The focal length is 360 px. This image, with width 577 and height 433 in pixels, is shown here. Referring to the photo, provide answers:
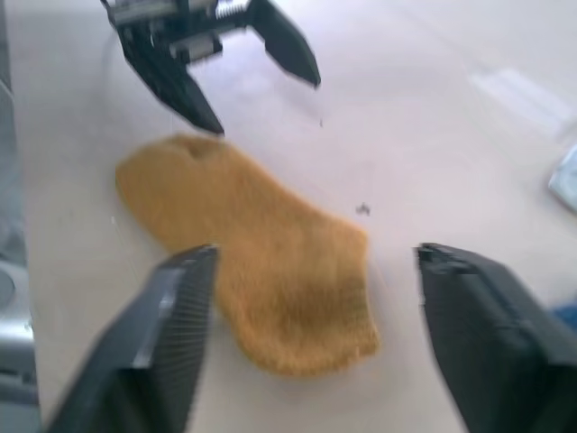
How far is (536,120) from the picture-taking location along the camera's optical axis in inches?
11.28

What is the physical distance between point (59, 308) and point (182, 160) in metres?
0.099

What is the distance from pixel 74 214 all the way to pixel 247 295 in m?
0.116

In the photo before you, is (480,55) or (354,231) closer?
(354,231)

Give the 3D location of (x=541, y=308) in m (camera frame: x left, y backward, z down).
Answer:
(-0.047, -0.064, 0.017)

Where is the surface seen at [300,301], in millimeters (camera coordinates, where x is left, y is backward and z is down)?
(-8, -161, 39)

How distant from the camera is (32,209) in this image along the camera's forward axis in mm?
200

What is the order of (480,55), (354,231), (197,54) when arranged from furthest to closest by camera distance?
(480,55), (197,54), (354,231)

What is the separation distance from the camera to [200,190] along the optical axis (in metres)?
0.200

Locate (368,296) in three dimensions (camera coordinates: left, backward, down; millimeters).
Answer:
(-42, -178, 40)

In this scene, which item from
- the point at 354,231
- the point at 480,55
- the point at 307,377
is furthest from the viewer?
the point at 480,55

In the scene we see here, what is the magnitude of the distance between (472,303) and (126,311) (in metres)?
0.067

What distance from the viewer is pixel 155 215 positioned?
196 mm

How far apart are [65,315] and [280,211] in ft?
0.384

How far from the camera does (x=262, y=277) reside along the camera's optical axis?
17.0cm

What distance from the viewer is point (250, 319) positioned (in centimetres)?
15.3

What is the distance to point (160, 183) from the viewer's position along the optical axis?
0.204 metres

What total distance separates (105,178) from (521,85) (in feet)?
1.154

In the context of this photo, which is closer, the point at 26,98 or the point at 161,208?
the point at 161,208

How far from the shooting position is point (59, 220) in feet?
0.649

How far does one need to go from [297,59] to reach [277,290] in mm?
165

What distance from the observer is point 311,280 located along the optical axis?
0.167m

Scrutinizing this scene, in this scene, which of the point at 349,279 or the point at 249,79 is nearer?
the point at 349,279
